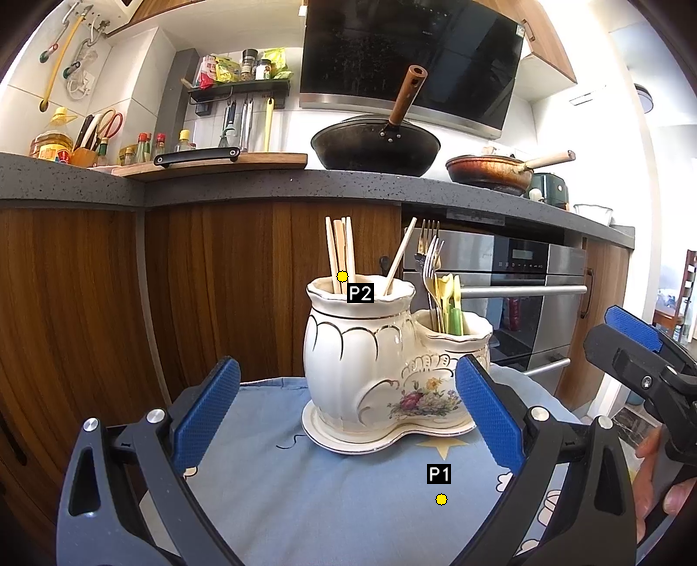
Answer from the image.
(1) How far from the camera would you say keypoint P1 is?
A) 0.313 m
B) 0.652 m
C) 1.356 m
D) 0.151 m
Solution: D
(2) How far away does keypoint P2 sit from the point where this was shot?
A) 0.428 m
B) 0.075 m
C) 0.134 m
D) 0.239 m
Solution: D
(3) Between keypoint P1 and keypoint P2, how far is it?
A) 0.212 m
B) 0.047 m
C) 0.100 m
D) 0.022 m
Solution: A
